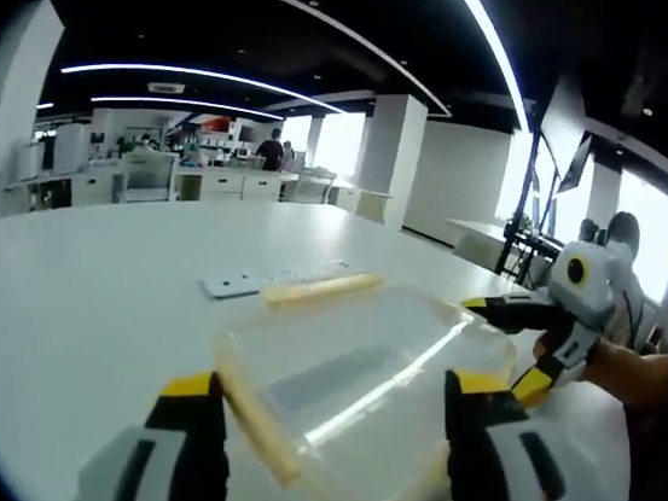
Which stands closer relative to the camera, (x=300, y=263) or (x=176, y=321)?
(x=176, y=321)

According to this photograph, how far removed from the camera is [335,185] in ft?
10.049

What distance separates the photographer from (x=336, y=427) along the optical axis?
0.157 metres

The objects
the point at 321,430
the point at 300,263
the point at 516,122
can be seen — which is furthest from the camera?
the point at 516,122

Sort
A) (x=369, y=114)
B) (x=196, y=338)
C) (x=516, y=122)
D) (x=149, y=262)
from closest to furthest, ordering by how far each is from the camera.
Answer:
(x=196, y=338) < (x=149, y=262) < (x=516, y=122) < (x=369, y=114)

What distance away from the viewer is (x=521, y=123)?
115.22 inches

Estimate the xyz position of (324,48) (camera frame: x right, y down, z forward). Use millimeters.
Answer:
(-148, -3132, 3036)

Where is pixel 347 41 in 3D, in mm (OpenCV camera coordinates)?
(189, -2986, 2724)

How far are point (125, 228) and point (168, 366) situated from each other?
1.395 ft

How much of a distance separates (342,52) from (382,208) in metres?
2.790

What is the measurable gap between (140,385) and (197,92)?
7765 mm

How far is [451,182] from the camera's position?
4.963m

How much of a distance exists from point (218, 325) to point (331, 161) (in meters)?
6.851

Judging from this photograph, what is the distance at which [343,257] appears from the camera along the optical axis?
1.735 feet

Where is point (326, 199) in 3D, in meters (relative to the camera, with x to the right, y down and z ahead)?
(-0.083, -0.579, 2.872)

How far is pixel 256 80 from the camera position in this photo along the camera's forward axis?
14.370 feet

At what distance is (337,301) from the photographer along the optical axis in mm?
194

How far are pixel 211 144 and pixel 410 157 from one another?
17.238 feet

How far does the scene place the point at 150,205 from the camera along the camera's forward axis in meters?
0.624

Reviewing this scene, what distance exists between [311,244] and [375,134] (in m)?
4.647

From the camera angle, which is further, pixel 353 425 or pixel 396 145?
pixel 396 145

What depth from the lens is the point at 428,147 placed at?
5231 millimetres

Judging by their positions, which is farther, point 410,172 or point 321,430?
point 410,172
